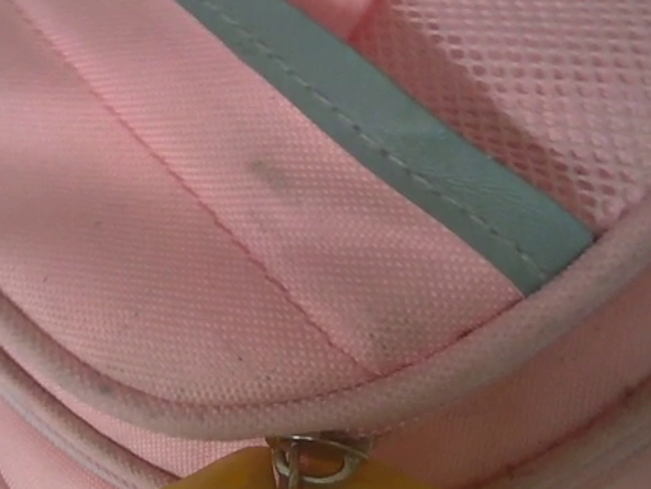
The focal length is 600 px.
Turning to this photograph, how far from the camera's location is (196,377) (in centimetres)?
7.9

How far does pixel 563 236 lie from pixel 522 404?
0.031 metres

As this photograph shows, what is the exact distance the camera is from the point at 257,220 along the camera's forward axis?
8.3 centimetres

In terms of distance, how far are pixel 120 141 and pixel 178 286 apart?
0.082 feet

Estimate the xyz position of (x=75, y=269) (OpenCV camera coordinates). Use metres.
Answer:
(-0.037, 0.004, 0.087)

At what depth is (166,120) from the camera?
0.286 feet

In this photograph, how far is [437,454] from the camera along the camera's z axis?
0.094 meters

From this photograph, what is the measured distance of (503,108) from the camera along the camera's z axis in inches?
3.18

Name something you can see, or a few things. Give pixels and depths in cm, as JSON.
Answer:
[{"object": "backpack", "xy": [245, 195], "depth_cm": 8.4}]

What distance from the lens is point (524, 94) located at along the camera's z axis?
3.16 inches

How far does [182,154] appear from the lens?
0.087 metres

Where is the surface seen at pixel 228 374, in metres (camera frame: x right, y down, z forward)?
(-0.013, 0.017, 0.079)

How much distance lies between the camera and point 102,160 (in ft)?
0.296

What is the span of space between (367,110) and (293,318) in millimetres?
29

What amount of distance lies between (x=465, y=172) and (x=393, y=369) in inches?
1.05
